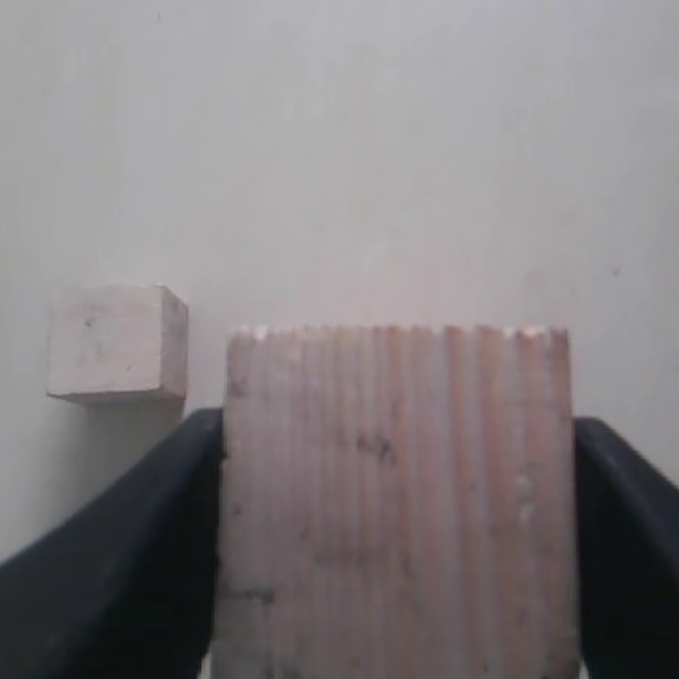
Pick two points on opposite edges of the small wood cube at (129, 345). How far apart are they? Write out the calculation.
Physical size ≈ 4.9 cm
Edge pixels: (49, 345), (186, 345)
Size in pixels = 186 - 49 = 137 px
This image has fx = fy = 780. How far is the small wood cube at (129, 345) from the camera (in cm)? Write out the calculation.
Depth = focal length · physical size / size in pixels = 780 · 4.9 / 137 = 27.9 cm
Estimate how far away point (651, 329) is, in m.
0.32
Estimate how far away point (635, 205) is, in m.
0.34
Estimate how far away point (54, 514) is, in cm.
30.2
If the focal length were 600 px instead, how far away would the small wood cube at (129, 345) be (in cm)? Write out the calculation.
Depth = focal length · physical size / size in pixels = 600 · 4.9 / 137 = 21.5 cm
